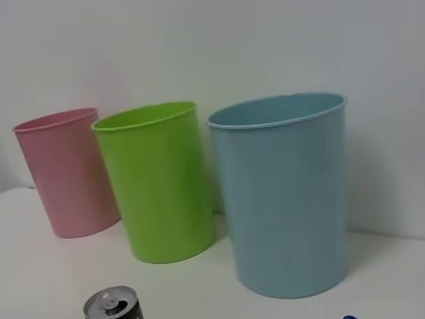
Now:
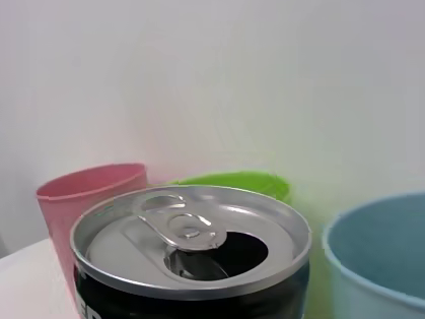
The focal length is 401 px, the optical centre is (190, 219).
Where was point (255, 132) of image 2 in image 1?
[174, 74]
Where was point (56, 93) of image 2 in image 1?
[15, 57]
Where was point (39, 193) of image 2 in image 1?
[16, 128]
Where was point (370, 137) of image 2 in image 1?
[244, 71]
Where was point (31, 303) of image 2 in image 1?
[9, 228]
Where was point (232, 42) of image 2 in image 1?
[154, 10]
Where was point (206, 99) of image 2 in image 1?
[138, 52]
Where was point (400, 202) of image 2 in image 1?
[254, 103]
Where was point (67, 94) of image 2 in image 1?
[25, 57]
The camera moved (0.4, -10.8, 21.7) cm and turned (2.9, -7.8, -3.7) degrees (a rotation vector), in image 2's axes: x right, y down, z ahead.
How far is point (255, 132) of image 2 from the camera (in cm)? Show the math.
In image 1: (174, 74)
Lens distortion: small
With the camera's turn undone = (174, 74) rotated by (-2.9, 7.8, 3.7) degrees = (237, 97)
Shift in y = 97 - 132 = -35 px
Pixels from centre = 97 - 219 = -122 px
Depth = (focal length · move down - pixels from centre · move ahead) / shift = (401 · (-10.8) - (-122) · 21.7) / (-35) = (-4330.8 - (-2647.4)) / (-35) = -1683.4 / (-35) = 48.1 cm
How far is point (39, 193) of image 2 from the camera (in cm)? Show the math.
In image 1: (16, 128)
Lens distortion: small
With the camera's turn undone = (16, 128) rotated by (-2.9, 7.8, 3.7) degrees = (84, 144)
Shift in y = 144 - 193 = -49 px
Pixels from centre = 144 - 219 = -75 px
Depth = (focal length · move down - pixels from centre · move ahead) / shift = (401 · (-10.8) - (-75) · 21.7) / (-49) = (-4330.8 - (-1627.5)) / (-49) = -2703.3 / (-49) = 55.2 cm
